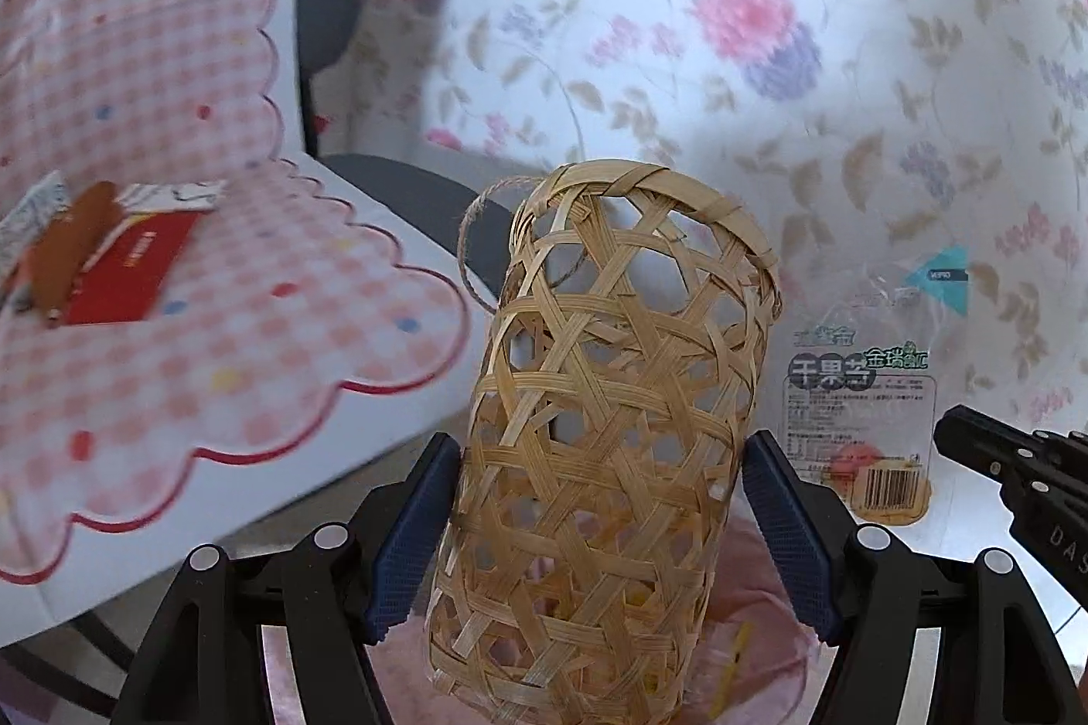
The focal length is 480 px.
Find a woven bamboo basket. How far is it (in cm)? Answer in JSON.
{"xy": [604, 448], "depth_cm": 10.3}
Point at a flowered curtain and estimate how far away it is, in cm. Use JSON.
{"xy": [828, 23], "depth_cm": 36.6}
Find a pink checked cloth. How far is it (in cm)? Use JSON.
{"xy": [209, 348], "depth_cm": 17.6}
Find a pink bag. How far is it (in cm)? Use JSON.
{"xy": [766, 681], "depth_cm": 29.2}
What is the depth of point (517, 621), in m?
0.09
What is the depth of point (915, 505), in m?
0.17
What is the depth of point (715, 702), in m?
0.33
